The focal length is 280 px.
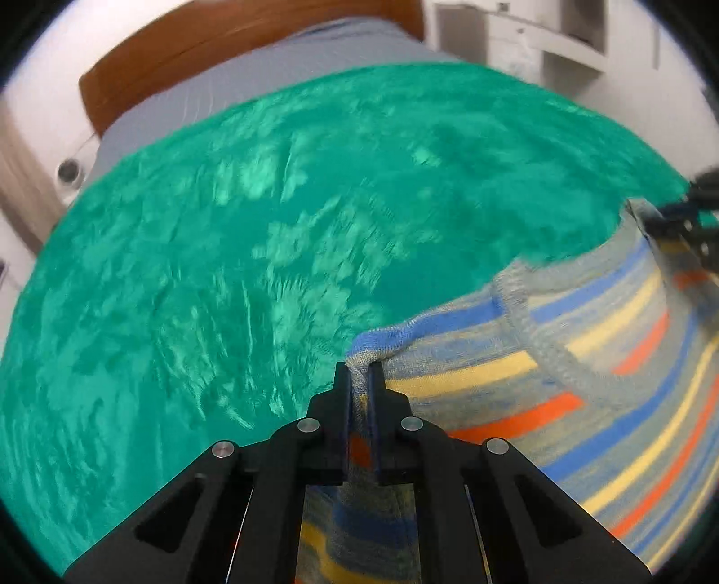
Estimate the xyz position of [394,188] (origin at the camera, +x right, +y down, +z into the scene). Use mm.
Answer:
(29, -80, 192)

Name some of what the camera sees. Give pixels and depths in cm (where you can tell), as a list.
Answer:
- striped sweater [561,382]: 9.9 cm
- grey knit neck band [548,359]
- green blanket [224,269]: 16.8 cm

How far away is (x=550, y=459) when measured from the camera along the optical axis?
8.2cm

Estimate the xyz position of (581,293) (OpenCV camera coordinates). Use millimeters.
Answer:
(131, -2, 121)

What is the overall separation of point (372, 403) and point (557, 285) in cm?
12.3

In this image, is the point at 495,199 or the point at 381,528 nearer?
the point at 381,528

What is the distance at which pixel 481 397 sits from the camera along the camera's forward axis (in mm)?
104

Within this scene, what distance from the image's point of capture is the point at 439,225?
0.541ft

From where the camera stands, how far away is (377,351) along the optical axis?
0.12 m

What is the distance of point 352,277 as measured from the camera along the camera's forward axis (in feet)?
0.49

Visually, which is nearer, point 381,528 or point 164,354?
point 381,528

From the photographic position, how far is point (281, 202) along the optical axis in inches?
7.90

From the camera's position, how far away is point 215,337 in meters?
0.14

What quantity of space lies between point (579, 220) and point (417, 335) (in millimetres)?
162

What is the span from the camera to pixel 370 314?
136mm

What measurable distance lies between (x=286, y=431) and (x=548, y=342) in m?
0.12

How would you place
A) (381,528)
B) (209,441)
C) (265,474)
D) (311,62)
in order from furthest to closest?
(311,62) > (209,441) > (381,528) > (265,474)

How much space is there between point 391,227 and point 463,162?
0.356 feet
